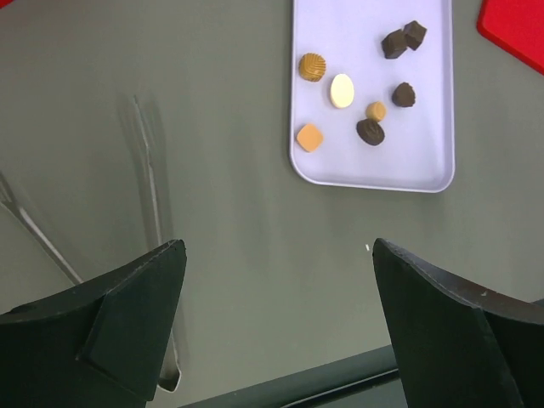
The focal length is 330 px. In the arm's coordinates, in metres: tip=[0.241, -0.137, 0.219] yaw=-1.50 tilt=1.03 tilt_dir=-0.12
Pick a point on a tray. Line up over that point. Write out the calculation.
Tray: pixel (342, 30)
Spot straight below the gripper: (219, 247)
Gap right in the picture ≈ 0.140 m
Gap up in the picture ≈ 0.261 m
Picture right, in the arm's axes = (cos(yaw), sin(yaw)) = (cos(-1.50), sin(-1.50)) = (0.071, -0.997)
Picture up, in the arm's axes = (-sin(yaw), cos(yaw)) = (0.997, 0.071)
Move = gap right × picture right + gap up × picture up = 0.140 × (0.071, -0.997) + 0.261 × (0.997, 0.071) = (0.270, -0.121) m
New position = tip + move = (0.241, -0.137) + (0.270, -0.121) = (0.511, -0.258) m
Length of the move = √(0.270² + (-0.121)²) = 0.296 m
Lined up before moving (within 0.02 m)? 0.296 ≥ 0.02, so no
